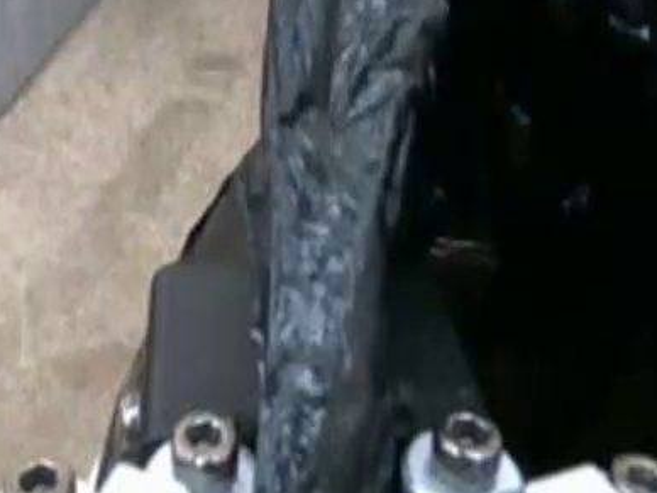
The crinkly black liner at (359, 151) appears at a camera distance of 0.108 meters.
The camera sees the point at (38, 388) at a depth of 0.582 meters.
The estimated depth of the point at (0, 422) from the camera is 0.559 meters.
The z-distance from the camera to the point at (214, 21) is 0.893 meters.
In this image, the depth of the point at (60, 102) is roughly 0.773 meters.
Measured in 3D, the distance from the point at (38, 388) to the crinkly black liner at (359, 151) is 0.529 meters.
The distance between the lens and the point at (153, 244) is 0.682 meters.
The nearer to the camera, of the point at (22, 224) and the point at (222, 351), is the point at (222, 351).
